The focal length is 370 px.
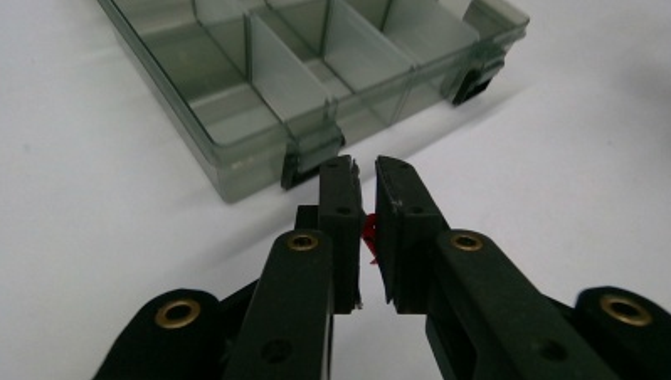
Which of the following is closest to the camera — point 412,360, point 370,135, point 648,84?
point 412,360

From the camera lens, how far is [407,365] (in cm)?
13.3

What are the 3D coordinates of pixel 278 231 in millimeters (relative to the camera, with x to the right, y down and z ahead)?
(-24, 17, 154)

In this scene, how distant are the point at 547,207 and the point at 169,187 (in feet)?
0.605

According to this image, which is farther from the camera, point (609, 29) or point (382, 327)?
point (609, 29)

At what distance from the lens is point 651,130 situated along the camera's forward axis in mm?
241

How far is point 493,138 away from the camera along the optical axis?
0.686 feet

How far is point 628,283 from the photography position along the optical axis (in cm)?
17.0

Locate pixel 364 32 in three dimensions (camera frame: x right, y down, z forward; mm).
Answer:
(14, -78, 180)

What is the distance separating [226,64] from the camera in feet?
0.591

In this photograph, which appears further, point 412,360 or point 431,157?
point 431,157

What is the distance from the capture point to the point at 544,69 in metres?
0.258

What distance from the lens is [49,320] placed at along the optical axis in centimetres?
12.2

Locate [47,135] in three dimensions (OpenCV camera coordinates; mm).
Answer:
(-128, -24, 163)

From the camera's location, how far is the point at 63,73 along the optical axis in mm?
184

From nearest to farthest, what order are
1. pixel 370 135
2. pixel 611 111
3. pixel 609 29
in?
pixel 370 135 < pixel 611 111 < pixel 609 29

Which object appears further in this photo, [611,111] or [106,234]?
[611,111]

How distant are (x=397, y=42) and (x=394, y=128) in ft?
0.221

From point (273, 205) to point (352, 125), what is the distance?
51 millimetres

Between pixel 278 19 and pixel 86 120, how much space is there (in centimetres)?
10.2

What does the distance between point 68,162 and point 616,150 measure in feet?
0.974

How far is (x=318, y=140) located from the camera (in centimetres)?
14.6

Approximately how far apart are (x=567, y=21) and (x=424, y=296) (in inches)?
13.13
